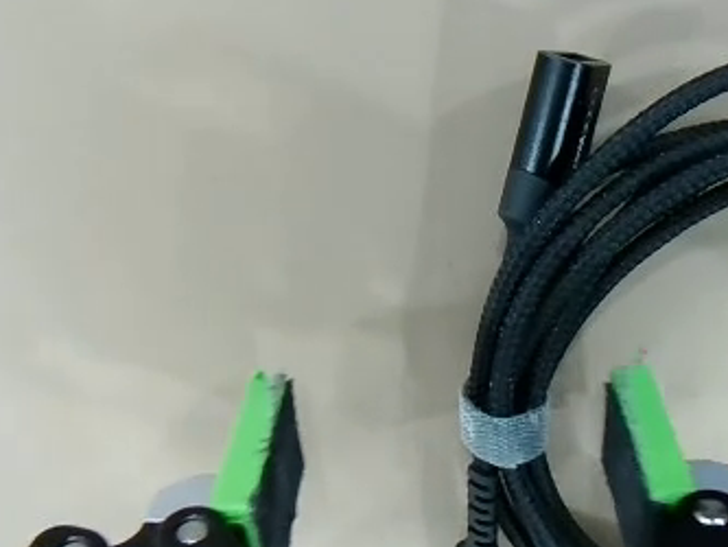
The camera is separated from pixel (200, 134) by 15 cm.
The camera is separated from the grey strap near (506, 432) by 14 cm.
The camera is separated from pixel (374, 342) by 16 cm.
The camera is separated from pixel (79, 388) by 17 cm.
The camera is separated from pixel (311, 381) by 17 cm.
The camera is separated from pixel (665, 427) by 12 cm.
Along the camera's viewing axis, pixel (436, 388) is 17 cm out.
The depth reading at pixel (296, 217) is 16 cm.
